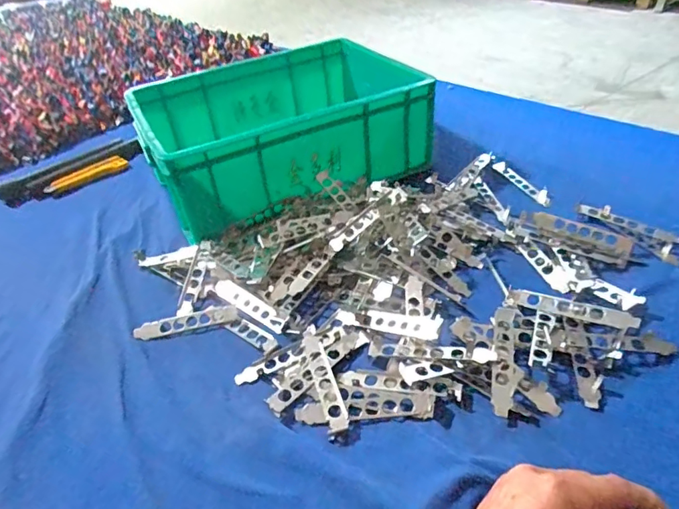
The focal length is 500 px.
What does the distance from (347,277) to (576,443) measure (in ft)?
0.96

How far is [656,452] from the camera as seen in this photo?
15.81 inches

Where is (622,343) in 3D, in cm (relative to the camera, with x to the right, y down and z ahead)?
(27.1, 8.5, 47.5)

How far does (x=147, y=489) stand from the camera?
1.393ft

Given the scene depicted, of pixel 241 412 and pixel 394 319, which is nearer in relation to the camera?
pixel 241 412

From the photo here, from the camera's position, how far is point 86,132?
105.6 cm

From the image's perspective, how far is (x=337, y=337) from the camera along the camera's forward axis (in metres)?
0.52

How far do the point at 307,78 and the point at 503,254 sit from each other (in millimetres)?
539

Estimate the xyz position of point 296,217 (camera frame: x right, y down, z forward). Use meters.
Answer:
(-0.055, -0.047, 0.633)

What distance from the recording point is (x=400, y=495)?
386 mm

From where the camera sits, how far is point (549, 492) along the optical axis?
30.6 cm

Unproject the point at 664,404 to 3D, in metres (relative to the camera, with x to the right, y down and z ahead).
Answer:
(0.282, 0.130, 0.429)

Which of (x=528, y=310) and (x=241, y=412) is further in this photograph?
(x=528, y=310)

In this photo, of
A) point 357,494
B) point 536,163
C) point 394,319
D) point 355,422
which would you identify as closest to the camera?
point 357,494

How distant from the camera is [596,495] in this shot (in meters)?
0.31

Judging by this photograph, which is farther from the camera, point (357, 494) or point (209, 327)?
point (209, 327)

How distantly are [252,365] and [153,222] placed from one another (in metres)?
0.37

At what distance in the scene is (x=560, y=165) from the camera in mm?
789

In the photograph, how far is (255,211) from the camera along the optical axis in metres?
0.69

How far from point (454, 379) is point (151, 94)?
67.6cm

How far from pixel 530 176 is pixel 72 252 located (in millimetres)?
687

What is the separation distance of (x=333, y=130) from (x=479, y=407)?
0.42 meters

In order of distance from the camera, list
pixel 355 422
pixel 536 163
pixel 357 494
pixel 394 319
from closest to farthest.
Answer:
pixel 357 494, pixel 355 422, pixel 394 319, pixel 536 163
